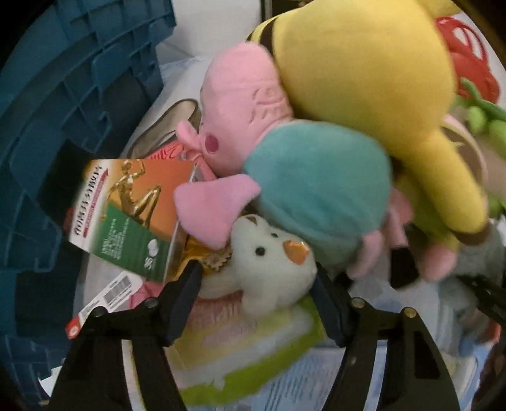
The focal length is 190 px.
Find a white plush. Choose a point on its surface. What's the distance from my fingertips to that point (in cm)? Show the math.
Where the fingertips would meet: pixel (251, 264), depth: about 13.1 cm
White plush: pixel (273, 277), depth: about 8.9 cm
Ahead = object depth - fingertip depth = 8.9 - 13.1 = -4.2 cm
Right of the fingertips: about 1.0 cm
Down from the fingertips: about -0.4 cm
Distance = sqrt(ahead^2 + right^2 + down^2) = sqrt((-4.2)^2 + 1.0^2 + (-0.4)^2) = 4.3 cm
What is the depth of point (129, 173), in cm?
12.7
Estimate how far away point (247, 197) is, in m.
0.116
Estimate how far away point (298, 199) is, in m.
0.105
